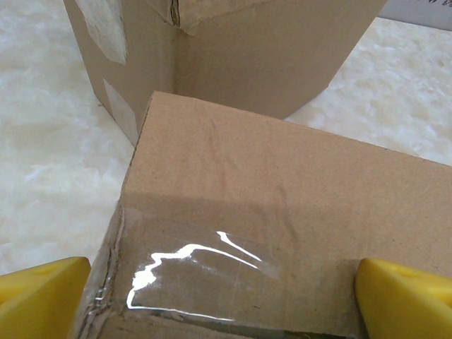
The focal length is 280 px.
Question: Up or down from the gripper's aim in the wrist cam: how far to the tape seen at x=102, y=14? [cm] No need to be exact. Digits only. Count down as positive.
Answer: -8

Question: How far is the box seen at x=263, y=56 displaced sideways from the gripper fingers? [cm] No need to be exact. Digits only. Use signs: + is left.
Answer: -2

Question: Is the gripper going to be short of the box seen at x=263, y=56 even after moving 20 centimeters in the direction it points? True or false?
Answer: false

